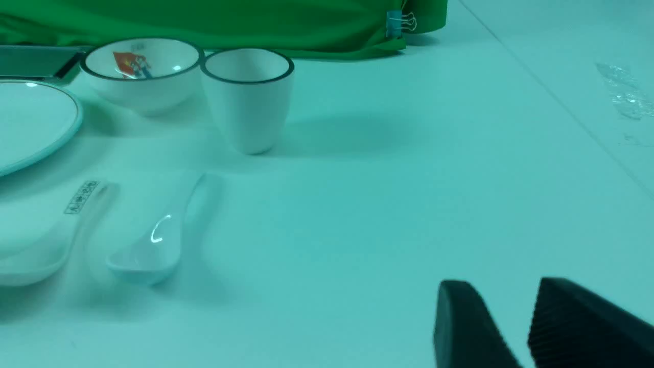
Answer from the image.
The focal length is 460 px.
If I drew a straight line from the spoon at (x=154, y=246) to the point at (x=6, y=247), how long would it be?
9.8 cm
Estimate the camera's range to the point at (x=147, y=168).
39.8 cm
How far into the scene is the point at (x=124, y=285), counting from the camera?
29.0 cm
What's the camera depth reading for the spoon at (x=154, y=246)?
32.0 cm
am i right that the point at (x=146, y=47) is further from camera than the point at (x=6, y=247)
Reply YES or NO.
YES
